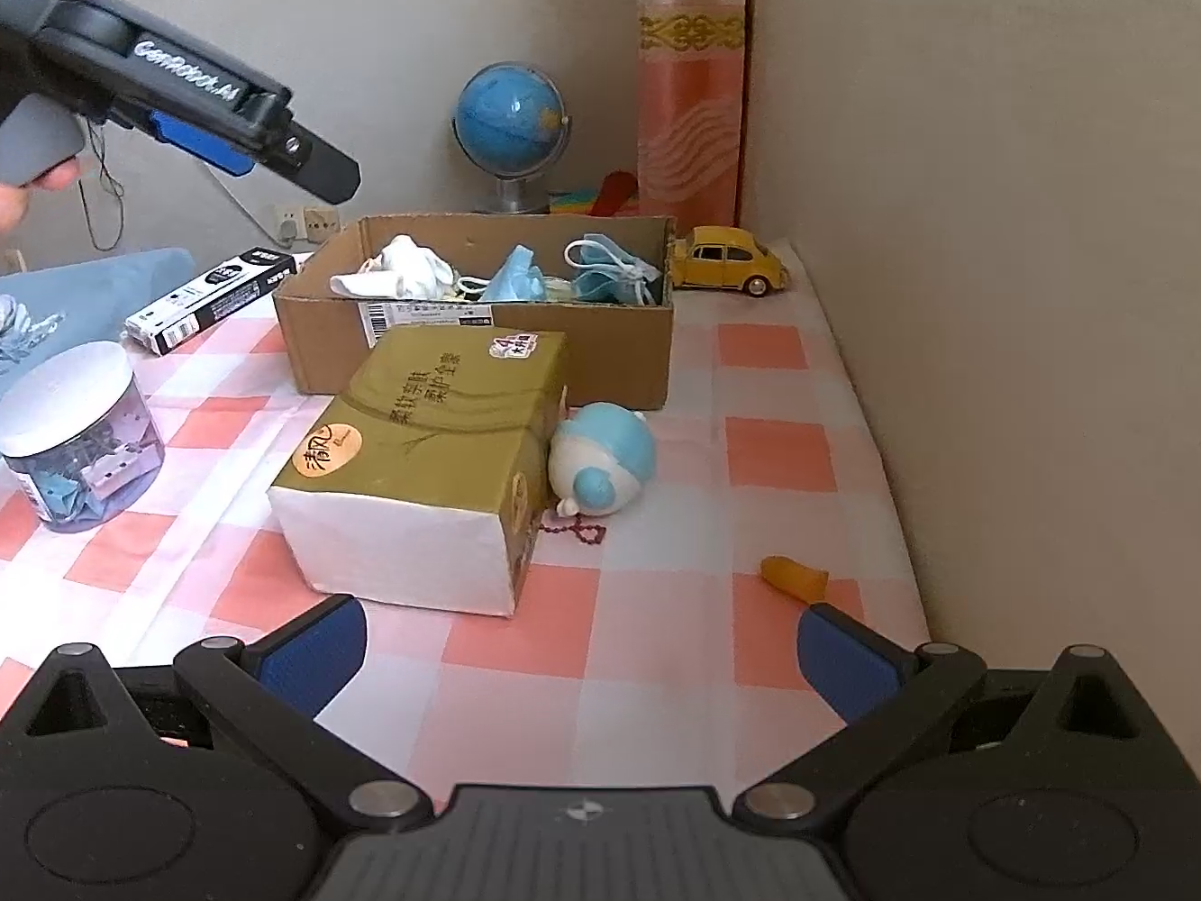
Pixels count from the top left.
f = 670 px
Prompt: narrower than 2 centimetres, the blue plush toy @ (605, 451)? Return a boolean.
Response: False

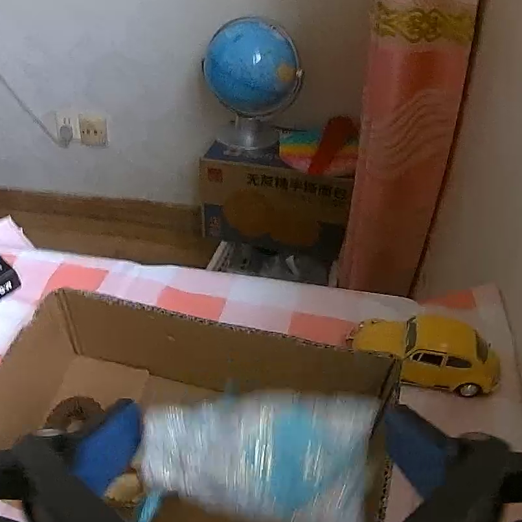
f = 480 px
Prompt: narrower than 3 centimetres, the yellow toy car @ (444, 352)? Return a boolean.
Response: False

